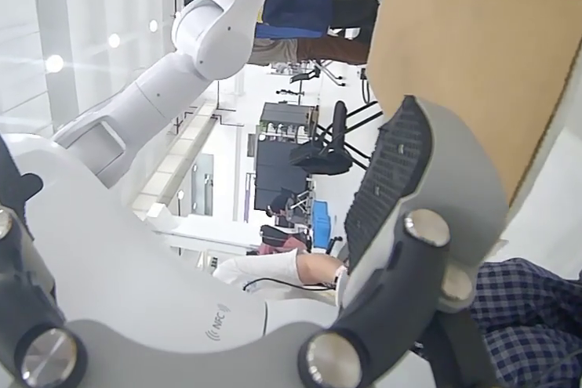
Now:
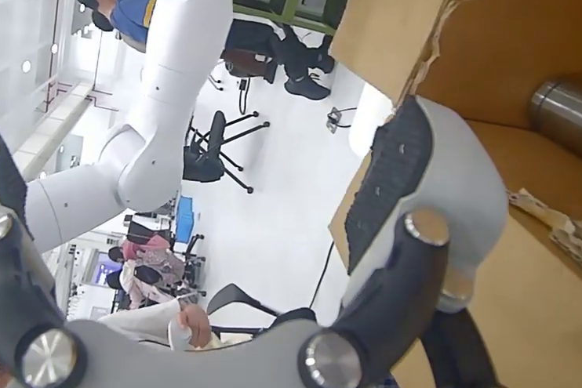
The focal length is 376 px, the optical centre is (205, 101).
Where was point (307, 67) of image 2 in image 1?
hidden
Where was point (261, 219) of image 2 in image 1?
hidden
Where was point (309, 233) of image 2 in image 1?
hidden
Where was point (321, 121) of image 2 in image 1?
hidden
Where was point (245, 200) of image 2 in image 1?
hidden
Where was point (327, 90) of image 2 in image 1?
hidden
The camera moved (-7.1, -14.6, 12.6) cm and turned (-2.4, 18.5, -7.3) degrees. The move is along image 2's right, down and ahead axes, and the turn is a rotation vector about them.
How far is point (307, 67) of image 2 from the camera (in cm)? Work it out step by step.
Match in image 1: hidden, so can't triangulate
Estimated depth: about 187.9 cm
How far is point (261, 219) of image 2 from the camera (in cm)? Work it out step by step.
Match in image 1: hidden, so can't triangulate
Estimated depth: about 270.8 cm
